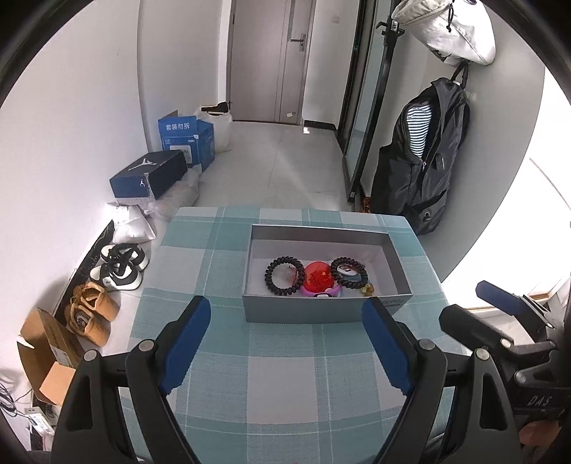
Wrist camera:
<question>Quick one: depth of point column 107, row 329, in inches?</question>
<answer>~20.8 in</answer>
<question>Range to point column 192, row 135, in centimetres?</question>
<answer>~108.2 cm</answer>
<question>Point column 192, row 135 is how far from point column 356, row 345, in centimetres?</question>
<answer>~129.0 cm</answer>
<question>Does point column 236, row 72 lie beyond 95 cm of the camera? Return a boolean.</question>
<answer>True</answer>
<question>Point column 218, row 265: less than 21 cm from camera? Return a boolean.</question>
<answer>False</answer>
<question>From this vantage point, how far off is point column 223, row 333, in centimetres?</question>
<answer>~22.2 cm</answer>
